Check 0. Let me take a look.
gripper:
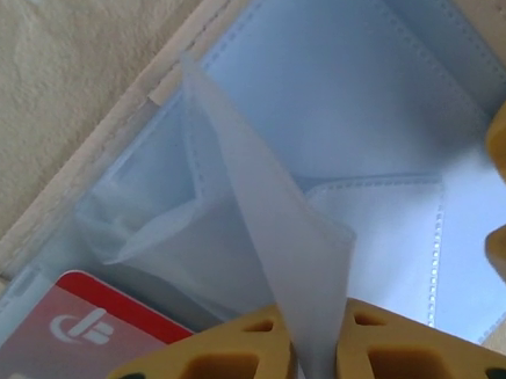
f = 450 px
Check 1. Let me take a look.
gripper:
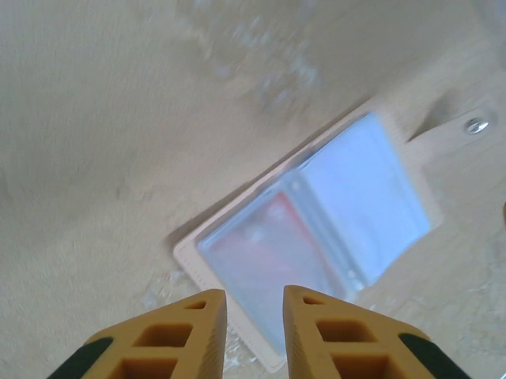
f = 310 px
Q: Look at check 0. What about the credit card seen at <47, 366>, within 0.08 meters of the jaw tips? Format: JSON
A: {"value": true}
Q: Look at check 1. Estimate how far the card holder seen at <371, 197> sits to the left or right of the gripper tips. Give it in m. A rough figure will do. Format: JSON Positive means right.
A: {"right_m": 0.08}
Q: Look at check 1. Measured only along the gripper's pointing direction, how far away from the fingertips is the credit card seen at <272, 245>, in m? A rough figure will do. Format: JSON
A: {"value_m": 0.08}
